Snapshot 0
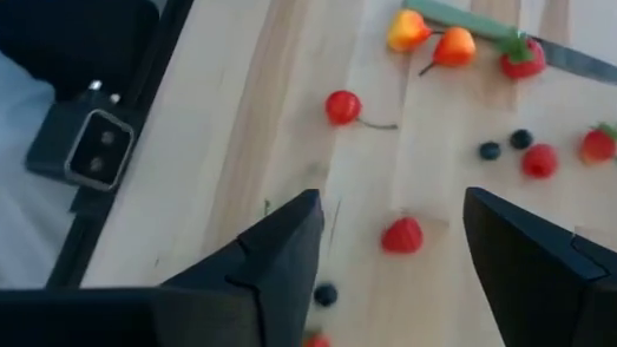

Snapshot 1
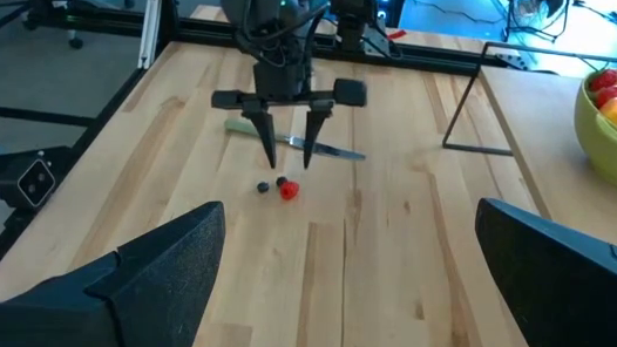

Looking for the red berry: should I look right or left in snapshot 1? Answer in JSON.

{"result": "right"}

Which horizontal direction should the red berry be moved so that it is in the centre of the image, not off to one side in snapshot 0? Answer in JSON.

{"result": "left"}

